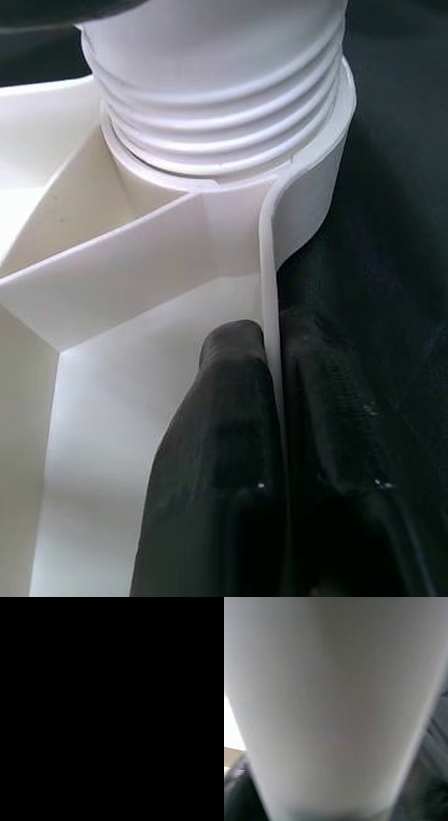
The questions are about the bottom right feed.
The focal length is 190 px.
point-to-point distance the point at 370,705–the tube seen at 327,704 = 10mm.
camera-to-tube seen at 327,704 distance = 45mm.
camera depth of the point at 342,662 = 40mm.
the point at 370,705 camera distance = 45mm.
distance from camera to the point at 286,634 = 37mm.
